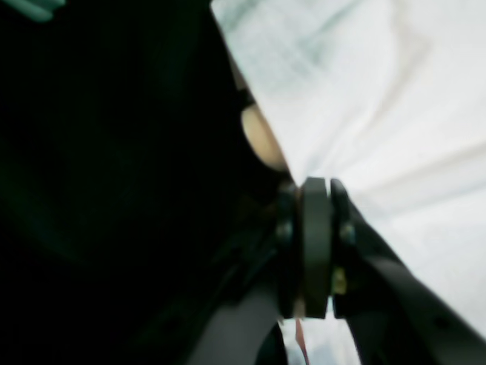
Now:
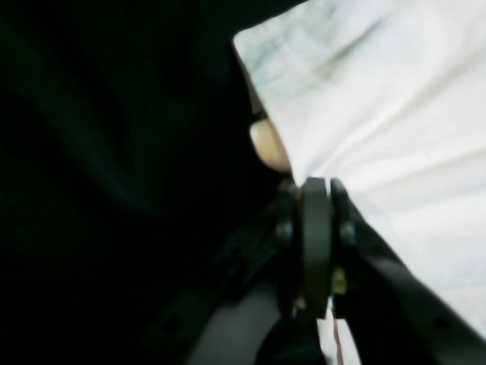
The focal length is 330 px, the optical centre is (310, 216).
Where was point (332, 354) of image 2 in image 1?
out of view
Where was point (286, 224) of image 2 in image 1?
on the gripper
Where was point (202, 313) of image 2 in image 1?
on the gripper
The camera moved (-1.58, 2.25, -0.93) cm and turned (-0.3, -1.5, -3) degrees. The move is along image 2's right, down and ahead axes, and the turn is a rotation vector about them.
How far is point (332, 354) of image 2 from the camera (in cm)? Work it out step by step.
Same point in image 1: out of view, so can't triangulate
Depth by eye ≈ 18.1 cm
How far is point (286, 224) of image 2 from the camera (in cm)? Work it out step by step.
Same point in image 1: it moves with the camera, so can't triangulate
Depth by eye ≈ 9.4 cm
